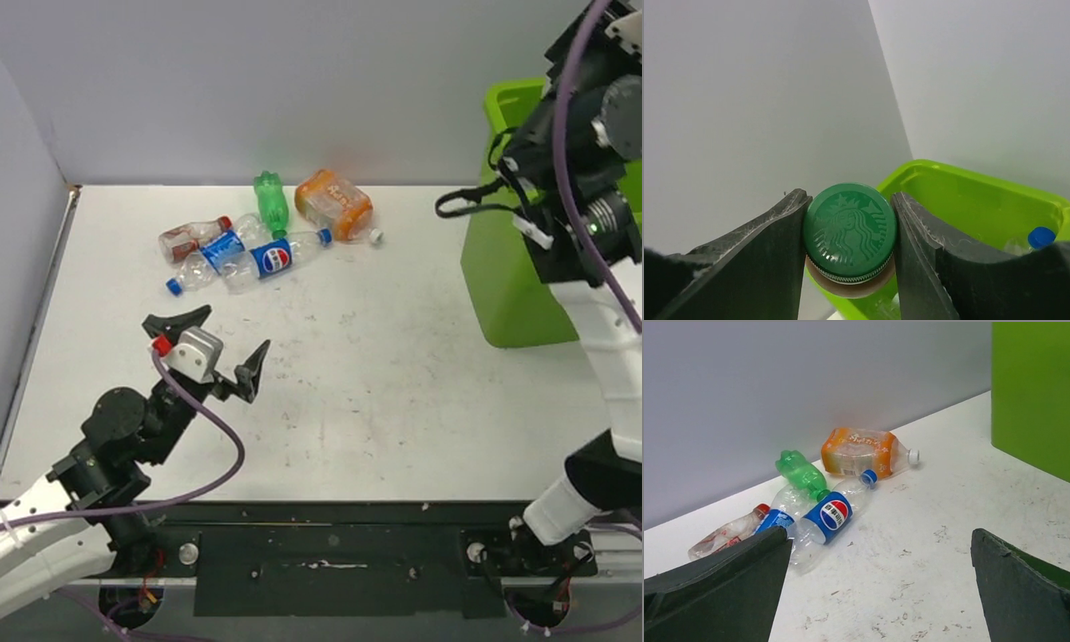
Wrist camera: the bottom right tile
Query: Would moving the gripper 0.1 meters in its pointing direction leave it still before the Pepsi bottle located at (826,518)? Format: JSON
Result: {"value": true}
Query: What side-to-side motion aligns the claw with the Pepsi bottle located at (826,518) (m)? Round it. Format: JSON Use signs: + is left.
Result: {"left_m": 0.10}
